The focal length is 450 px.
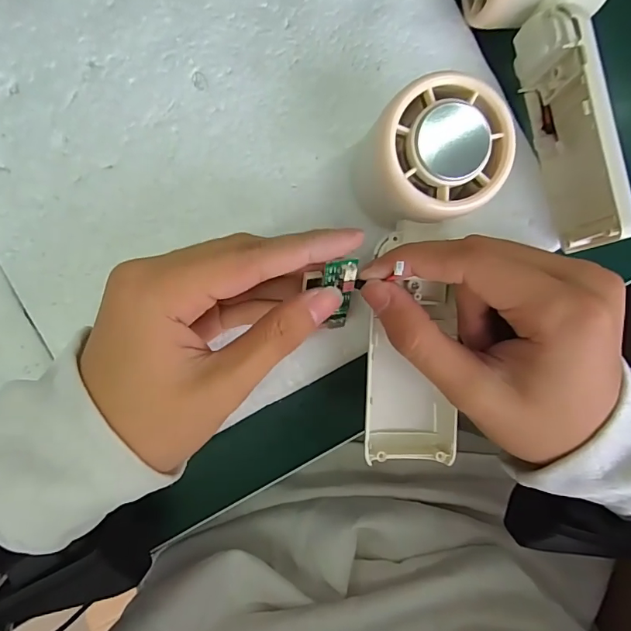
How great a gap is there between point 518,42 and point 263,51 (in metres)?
0.124

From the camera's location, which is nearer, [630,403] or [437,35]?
[630,403]

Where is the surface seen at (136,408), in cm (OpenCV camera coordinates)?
(-6.7, 3.5, 16.6)

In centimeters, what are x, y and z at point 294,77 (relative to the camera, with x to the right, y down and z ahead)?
(-1.1, -12.2, 23.3)

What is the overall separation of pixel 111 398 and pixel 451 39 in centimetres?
23.8

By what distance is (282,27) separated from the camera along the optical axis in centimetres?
23.3

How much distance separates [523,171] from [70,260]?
23.8 centimetres

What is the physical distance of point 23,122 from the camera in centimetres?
22.7

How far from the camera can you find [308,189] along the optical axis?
0.770 feet

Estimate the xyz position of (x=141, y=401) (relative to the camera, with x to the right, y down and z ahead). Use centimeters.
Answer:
(-6.5, 3.2, 16.6)

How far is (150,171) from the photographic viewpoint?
0.230 meters

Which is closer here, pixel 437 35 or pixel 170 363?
pixel 170 363

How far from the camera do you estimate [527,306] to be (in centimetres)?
17.2

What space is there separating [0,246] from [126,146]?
83 mm

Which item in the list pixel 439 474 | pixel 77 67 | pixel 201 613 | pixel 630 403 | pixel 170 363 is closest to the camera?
pixel 170 363

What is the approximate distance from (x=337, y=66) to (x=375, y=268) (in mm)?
116

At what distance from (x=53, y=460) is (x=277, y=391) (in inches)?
4.31

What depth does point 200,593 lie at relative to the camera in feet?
0.839

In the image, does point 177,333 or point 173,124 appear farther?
point 173,124

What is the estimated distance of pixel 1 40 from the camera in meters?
0.223

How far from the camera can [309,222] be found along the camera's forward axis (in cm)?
23.6

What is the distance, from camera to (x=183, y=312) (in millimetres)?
168

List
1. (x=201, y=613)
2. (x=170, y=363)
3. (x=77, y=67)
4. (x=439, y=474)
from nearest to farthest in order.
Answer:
(x=170, y=363) → (x=77, y=67) → (x=201, y=613) → (x=439, y=474)
